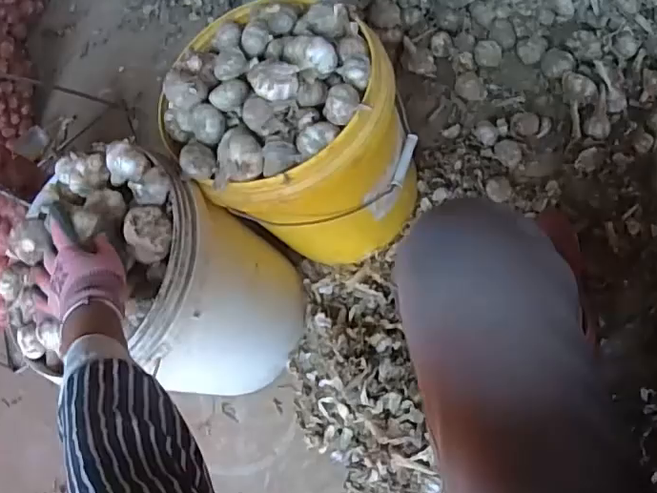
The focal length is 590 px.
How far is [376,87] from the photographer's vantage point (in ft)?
2.146

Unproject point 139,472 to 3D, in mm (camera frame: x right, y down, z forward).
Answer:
(-123, 146, 347)

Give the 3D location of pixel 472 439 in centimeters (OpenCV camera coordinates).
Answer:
(10.8, 13.7, 40.3)

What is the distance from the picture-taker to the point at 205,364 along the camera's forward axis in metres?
0.735

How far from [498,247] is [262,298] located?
1.483 ft

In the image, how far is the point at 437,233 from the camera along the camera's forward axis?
40.6 centimetres

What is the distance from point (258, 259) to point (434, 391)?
1.405 ft

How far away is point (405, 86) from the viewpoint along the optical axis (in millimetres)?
997

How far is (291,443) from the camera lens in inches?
34.70

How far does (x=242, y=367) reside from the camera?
0.834m

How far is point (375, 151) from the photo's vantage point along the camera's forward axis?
26.88 inches

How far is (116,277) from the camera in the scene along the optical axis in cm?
54.5

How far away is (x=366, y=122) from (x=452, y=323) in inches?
12.08

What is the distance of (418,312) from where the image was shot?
16.33 inches

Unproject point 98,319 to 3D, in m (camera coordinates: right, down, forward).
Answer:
(-0.207, 0.063, 0.497)
